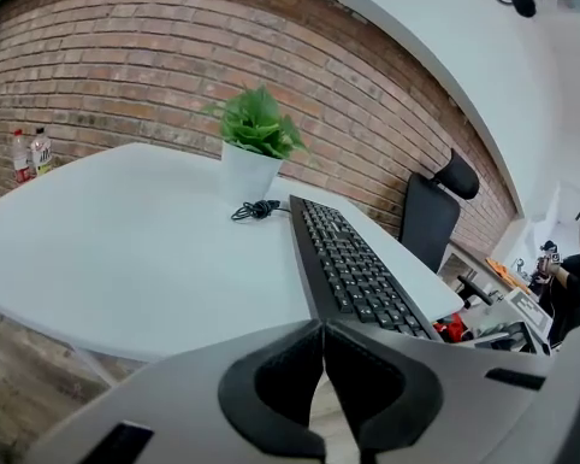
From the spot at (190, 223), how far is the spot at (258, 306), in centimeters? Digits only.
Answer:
14.2
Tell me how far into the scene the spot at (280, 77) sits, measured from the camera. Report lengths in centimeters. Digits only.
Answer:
49.7
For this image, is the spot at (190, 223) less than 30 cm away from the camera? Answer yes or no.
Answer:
yes
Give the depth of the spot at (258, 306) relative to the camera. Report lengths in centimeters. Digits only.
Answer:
14.8
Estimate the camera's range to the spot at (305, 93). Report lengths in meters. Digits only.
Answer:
0.532
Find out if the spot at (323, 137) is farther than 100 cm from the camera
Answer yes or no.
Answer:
no
